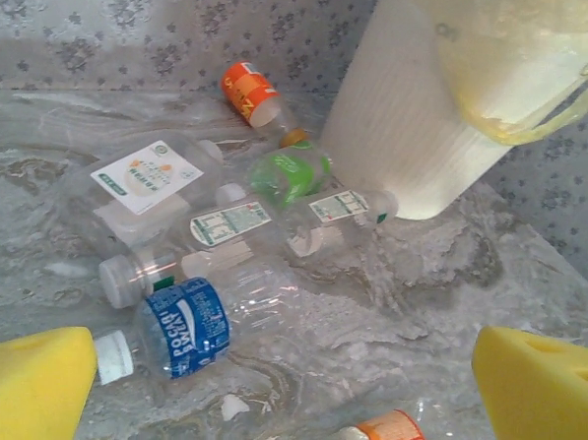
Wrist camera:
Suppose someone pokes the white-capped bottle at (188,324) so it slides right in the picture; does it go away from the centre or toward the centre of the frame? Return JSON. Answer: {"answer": "toward the centre"}
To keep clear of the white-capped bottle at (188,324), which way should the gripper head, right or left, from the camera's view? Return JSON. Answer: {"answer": "right"}
